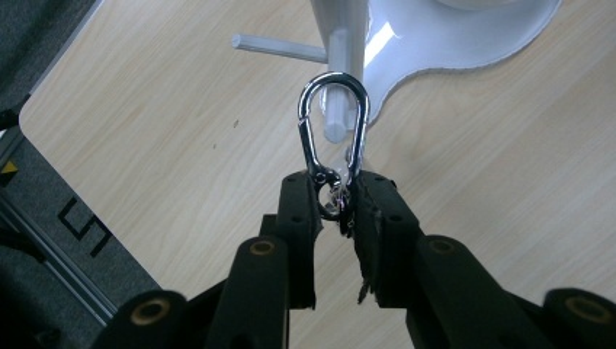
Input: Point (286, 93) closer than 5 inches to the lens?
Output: nope
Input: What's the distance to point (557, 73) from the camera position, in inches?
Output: 10.9 inches
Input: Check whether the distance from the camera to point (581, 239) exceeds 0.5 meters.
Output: nope
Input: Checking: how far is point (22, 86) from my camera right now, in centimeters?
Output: 106.7 centimeters
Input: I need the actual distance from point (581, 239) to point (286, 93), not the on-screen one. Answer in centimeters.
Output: 30.2 centimeters
